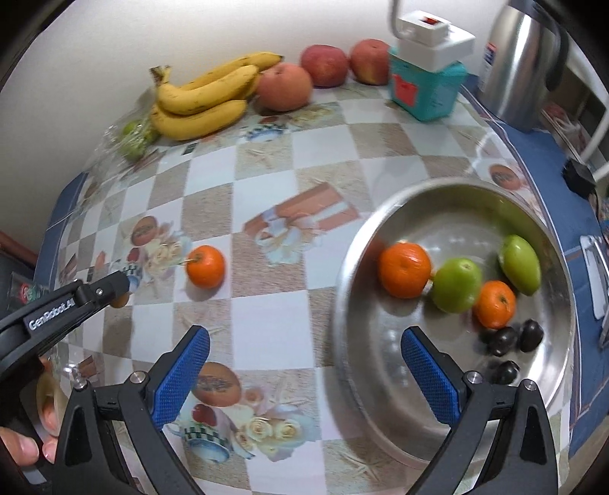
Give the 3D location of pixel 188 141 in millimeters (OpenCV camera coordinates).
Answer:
(-170, -178, 280)

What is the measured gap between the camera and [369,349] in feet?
0.495

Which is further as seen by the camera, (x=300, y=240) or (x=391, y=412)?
(x=300, y=240)

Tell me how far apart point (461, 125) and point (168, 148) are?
421 mm

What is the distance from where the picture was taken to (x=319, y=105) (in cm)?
25.5

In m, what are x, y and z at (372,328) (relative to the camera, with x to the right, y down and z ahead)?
(0.050, 0.048, 0.159)

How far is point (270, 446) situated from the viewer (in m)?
0.141

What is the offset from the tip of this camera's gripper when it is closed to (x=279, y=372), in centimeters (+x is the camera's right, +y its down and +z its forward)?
(-1.9, 4.7, 3.3)

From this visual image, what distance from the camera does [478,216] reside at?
0.164 meters

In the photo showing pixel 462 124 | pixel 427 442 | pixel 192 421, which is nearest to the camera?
pixel 427 442

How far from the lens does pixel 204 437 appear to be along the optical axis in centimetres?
14.8

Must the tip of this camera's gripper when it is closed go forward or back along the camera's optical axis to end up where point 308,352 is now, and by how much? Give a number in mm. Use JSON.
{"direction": "forward", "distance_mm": 35}

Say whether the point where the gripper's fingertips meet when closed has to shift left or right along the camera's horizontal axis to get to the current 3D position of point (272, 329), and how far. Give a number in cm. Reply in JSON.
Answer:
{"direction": "left", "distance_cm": 2.5}

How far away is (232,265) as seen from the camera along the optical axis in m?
0.199

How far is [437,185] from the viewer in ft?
0.511

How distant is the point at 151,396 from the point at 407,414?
0.162 m

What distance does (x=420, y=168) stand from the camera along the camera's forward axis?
0.198m

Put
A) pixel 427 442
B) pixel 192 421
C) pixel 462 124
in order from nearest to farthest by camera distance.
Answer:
pixel 427 442
pixel 192 421
pixel 462 124

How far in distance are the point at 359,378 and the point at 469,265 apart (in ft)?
0.319

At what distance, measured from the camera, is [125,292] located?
14.6 cm

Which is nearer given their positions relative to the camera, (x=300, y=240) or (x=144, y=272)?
(x=300, y=240)

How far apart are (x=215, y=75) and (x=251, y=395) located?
390 mm

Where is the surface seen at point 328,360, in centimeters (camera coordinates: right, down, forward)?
(1.8, 7.2, 16.0)

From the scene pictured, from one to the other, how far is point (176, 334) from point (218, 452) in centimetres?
11.7

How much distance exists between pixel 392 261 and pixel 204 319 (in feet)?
0.523

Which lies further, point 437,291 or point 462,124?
point 462,124

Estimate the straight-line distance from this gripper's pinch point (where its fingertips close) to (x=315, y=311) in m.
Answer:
0.046
